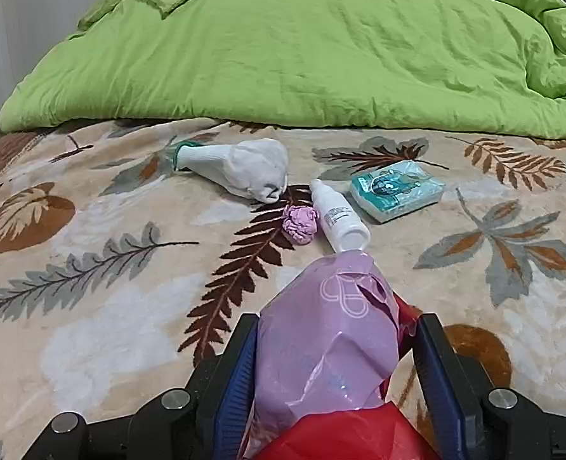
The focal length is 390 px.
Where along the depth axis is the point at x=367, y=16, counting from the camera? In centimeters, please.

around 54.9 cm

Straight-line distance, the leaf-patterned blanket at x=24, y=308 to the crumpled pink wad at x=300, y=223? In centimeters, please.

around 23.0 cm

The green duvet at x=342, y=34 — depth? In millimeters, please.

around 544 mm

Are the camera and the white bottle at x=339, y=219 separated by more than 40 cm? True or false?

false

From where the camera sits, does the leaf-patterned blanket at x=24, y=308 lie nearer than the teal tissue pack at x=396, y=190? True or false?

true

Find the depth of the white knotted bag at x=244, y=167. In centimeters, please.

around 33.1 cm

